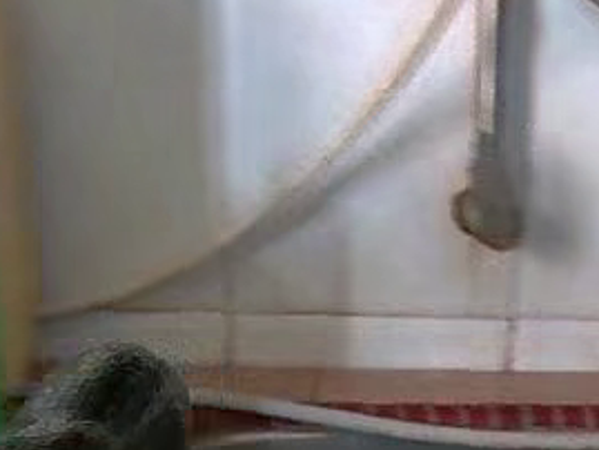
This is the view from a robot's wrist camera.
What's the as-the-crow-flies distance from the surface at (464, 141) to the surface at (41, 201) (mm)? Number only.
265

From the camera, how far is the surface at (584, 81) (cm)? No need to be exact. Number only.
56

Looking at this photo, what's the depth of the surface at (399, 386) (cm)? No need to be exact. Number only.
56

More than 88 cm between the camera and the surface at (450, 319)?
Nope

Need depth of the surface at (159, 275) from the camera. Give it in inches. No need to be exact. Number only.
23

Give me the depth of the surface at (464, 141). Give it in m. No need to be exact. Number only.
0.57

